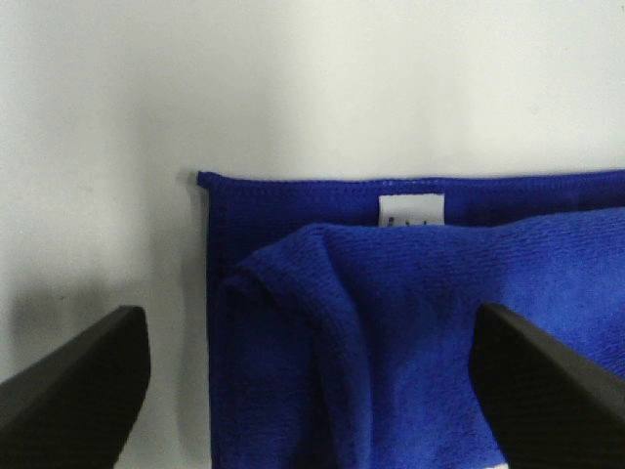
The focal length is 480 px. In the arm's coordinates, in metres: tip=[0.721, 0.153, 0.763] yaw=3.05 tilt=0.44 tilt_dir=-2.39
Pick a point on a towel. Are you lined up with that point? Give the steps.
Towel: pixel (392, 321)
Spot straight below the gripper: (305, 335)
Offset right in the picture: about 0.024 m
Offset up in the picture: about 0.003 m
Picture right, in the arm's axes = (cos(yaw), sin(yaw)) = (cos(3.05), sin(3.05)) = (-0.996, 0.091)
Picture up, in the arm's axes = (-sin(yaw), cos(yaw)) = (-0.091, -0.996)
Move = offset right * picture right + offset up * picture up = 0.024 * (-0.996, 0.091) + 0.003 * (-0.091, -0.996) = (-0.024, -0.001) m
Goal = tip + move = (0.721, 0.153) + (-0.024, -0.001) = (0.697, 0.152) m
Distance to move = sqrt((-0.024)^2 + (-0.001)^2) = 0.024 m
Lined up (within 0.02 m)? 0.024 >= 0.02, so no
